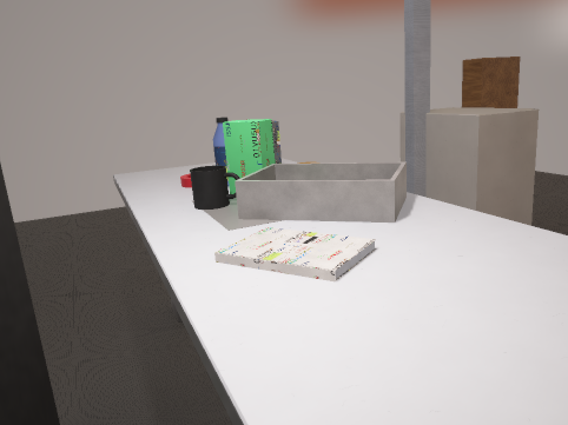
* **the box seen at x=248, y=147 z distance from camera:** 110 cm
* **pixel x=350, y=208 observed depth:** 86 cm
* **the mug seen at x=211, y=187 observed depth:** 103 cm
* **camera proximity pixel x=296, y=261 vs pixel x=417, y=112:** pixel x=296, y=261
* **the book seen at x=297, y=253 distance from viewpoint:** 67 cm
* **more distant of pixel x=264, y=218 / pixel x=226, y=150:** pixel x=226, y=150
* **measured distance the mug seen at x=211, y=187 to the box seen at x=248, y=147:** 14 cm
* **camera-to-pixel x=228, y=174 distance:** 104 cm
